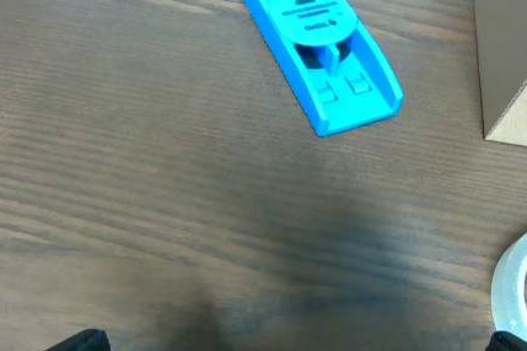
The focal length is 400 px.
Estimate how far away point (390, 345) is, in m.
0.173
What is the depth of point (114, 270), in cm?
18.3
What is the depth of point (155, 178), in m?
0.207
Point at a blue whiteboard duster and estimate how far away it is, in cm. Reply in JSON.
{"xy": [335, 69], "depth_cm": 23.5}
